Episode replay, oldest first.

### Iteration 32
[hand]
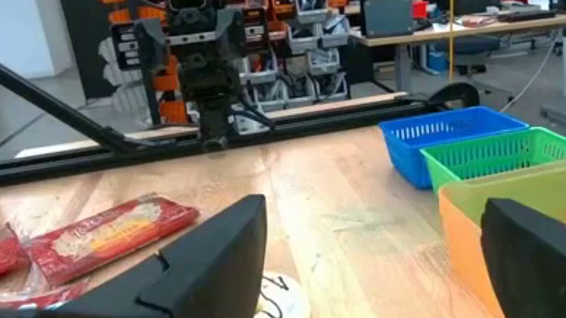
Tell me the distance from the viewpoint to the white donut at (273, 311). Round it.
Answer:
0.3 m
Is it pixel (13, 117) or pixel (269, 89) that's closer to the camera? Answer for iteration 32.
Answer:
pixel (269, 89)
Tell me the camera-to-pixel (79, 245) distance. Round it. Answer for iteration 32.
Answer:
0.5 m

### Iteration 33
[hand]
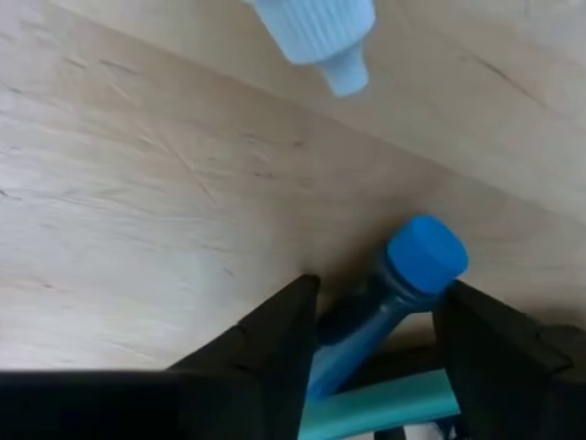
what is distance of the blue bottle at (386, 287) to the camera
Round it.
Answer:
0.1 m

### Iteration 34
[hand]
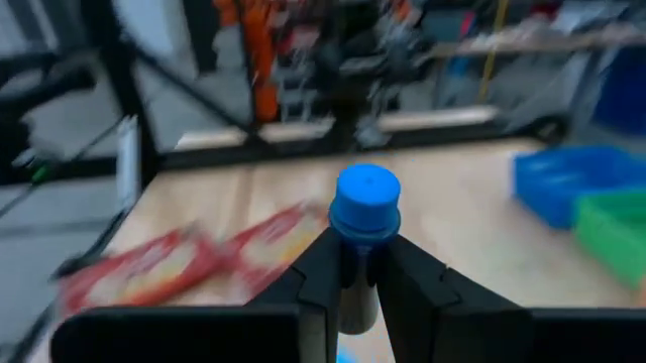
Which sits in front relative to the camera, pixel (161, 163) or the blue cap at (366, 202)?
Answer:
the blue cap at (366, 202)

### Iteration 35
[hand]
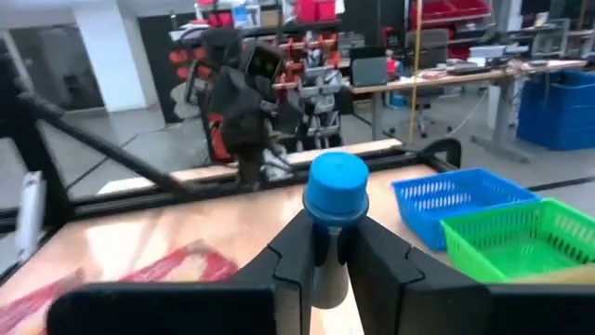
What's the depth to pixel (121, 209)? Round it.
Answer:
0.6 m
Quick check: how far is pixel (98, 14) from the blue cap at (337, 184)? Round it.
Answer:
5.4 m
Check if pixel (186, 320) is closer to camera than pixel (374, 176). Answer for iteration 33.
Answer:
no
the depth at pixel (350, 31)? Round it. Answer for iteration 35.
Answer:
4.2 m
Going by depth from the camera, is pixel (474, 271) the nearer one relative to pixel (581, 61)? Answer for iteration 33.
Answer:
no
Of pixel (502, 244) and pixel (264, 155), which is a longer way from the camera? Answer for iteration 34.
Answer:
pixel (264, 155)
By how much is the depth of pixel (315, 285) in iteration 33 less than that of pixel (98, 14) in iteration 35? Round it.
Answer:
4.1 m
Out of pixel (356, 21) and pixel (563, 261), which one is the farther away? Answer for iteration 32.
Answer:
pixel (356, 21)
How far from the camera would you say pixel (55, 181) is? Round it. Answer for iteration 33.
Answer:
0.1 m
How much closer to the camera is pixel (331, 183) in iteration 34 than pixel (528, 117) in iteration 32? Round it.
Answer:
2.5 m
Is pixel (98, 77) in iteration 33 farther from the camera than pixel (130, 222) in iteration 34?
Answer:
no
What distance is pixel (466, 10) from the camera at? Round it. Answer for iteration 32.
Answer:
2.7 m
